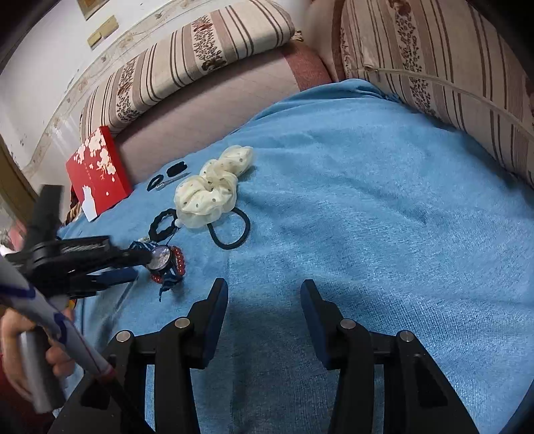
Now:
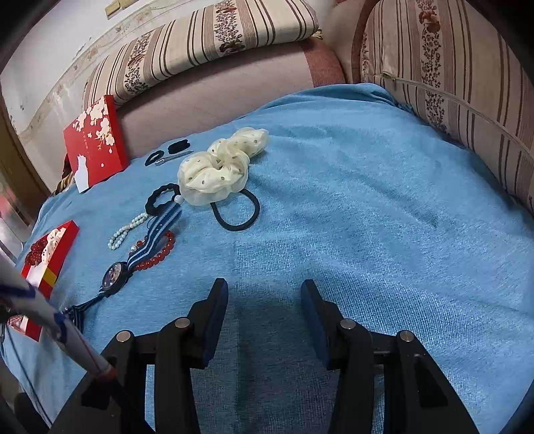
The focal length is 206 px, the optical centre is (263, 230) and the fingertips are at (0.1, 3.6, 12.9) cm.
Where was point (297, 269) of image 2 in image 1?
[285, 281]
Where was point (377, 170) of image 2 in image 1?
[365, 170]
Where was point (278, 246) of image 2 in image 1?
[267, 260]
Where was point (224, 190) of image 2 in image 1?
[217, 210]
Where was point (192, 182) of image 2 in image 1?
[187, 206]
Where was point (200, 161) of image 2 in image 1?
[192, 185]
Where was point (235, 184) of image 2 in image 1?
[226, 204]
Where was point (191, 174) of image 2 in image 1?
[186, 198]
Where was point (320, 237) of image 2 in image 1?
[307, 248]
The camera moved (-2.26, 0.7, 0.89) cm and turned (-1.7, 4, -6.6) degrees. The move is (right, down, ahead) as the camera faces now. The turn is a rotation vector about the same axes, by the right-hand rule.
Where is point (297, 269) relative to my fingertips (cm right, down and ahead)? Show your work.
Match in image 1: (285, 281)
Lens distortion: small
With the camera's turn undone = (285, 281) rotated by (1.7, -4, 6.6) degrees = (265, 276)
Disparity in x = 265 - 297 = -32 px
Pixels from centre = 265 - 263 = 2 px
Depth = (focal length · move right - pixels from centre · move ahead) / disparity = (206 · (-2.26) - 2 · 0.89) / (-32) = (-465.56 - 1.78) / (-32) = -467.34 / (-32) = 14.6 cm
Right of the camera = (x - centre x) · depth / focal length = (297 - 263) · 14.6 / 206 = 2.4 cm
Down from the camera = (y - centre y) · depth / focal length = (269 - 230) · 14.6 / 206 = 2.8 cm
From the fingertips = (right, down, depth) - fingertips = (2.4, 2.8, 14.6) - (0.1, 3.6, 12.9) = (2.3, -0.8, 1.7) cm
Between the fingers? no
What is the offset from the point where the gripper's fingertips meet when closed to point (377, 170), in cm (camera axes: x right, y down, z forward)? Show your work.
Match in image 1: (365, 170)
Lens distortion: too large to triangulate
Estimated depth ≈ 18.7 cm
Right of the camera ≈ 12.1 cm
Down from the camera ≈ -6.3 cm
From the fingertips = (right, down, depth) - fingertips = (12.1, -6.3, 18.7) - (0.1, 3.6, 12.9) = (12.0, -9.9, 5.8) cm
Between the fingers? no
